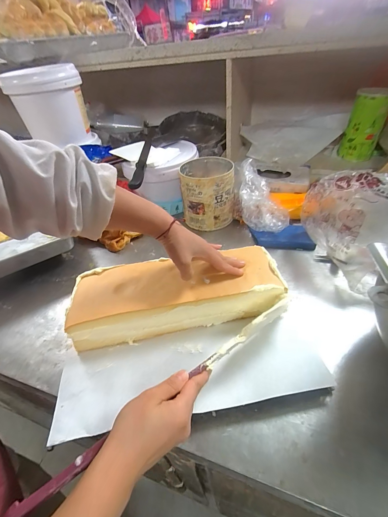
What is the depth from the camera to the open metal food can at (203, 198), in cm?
71.5
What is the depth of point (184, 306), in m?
0.410
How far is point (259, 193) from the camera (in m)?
0.582
